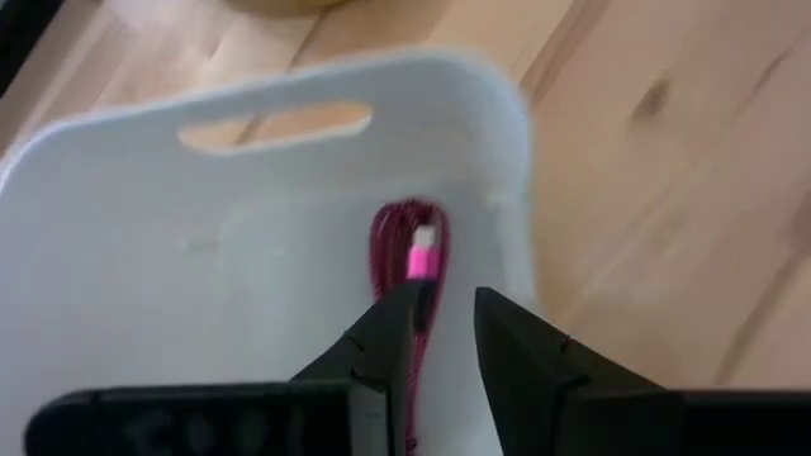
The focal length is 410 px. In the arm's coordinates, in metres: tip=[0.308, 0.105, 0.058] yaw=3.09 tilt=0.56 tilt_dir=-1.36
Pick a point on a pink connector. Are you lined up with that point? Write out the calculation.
Pink connector: at (423, 253)
Where the gripper would land: (457, 305)
Offset right in the image ~ -0.012 m
Offset up in the image ~ 0.019 m
Image right, in the arm's axes = (cos(yaw), sin(yaw)) = (cos(3.09), sin(3.09)) = (-0.999, 0.052)
Image up, in the arm's axes = (-sin(yaw), cos(yaw)) = (-0.052, -0.999)
Move = offset right * image right + offset up * image up = -0.012 * (-0.999, 0.052) + 0.019 * (-0.052, -0.999) = (0.011, -0.020) m
Goal = tip + move = (0.308, 0.105) + (0.011, -0.020) = (0.319, 0.085) m
Distance to move = sqrt(0.011**2 + (-0.020)**2) = 0.023 m
Lined up (within 0.02 m)? 0.023 >= 0.02, so no
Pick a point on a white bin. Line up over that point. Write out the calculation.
White bin: at (184, 274)
Where the gripper would land: (457, 305)
Offset right in the image ~ -0.118 m
Offset up in the image ~ 0.013 m
Image right, in the arm's axes = (cos(yaw), sin(yaw)) = (cos(3.09), sin(3.09)) = (-0.999, 0.052)
Image up, in the arm's axes = (-sin(yaw), cos(yaw)) = (-0.052, -0.999)
Move = offset right * image right + offset up * image up = -0.118 * (-0.999, 0.052) + 0.013 * (-0.052, -0.999) = (0.117, -0.019) m
Goal = tip + move = (0.308, 0.105) + (0.117, -0.019) = (0.425, 0.086) m
Distance to move = sqrt(0.117**2 + (-0.019)**2) = 0.119 m
Lined up already (within 0.02 m)? 0.119 >= 0.02, so no
